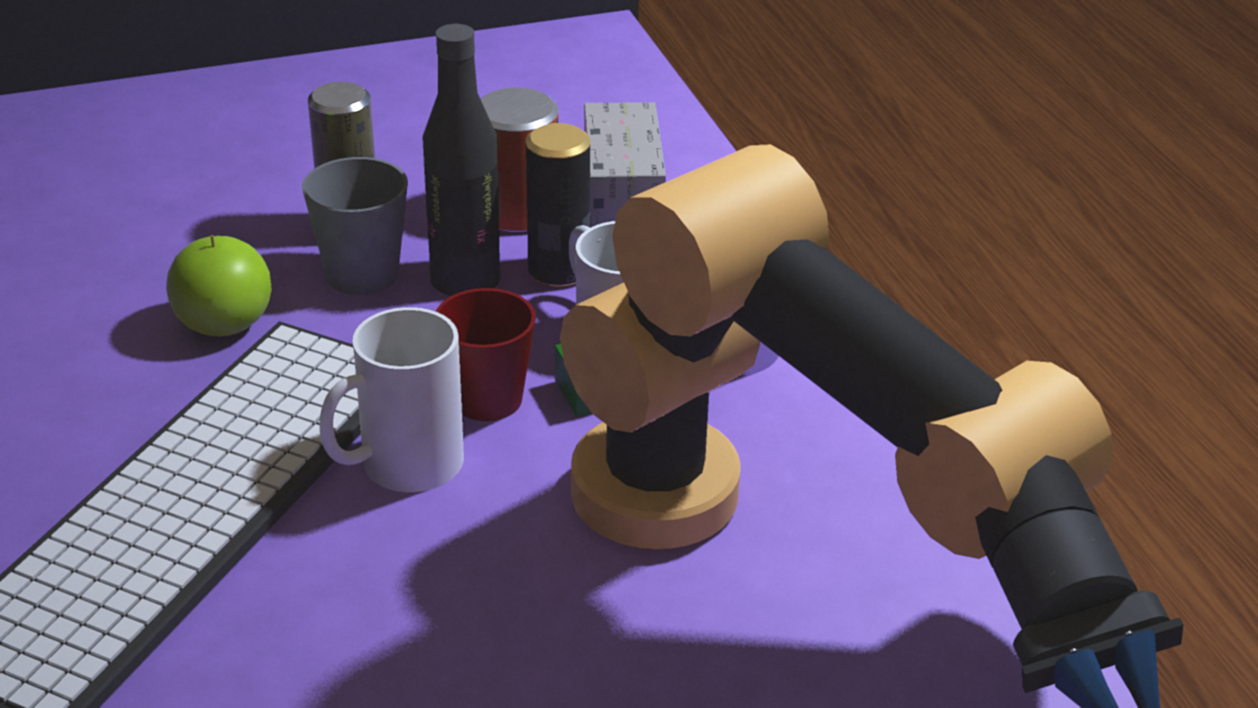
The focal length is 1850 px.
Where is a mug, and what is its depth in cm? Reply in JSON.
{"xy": [403, 401], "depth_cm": 130.3}
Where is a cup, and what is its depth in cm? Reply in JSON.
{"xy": [491, 365], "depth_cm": 138.0}
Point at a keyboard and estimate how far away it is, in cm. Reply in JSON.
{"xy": [170, 523], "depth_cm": 129.7}
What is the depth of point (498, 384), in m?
1.396
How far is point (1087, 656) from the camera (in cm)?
105.9
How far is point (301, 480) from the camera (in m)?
1.342
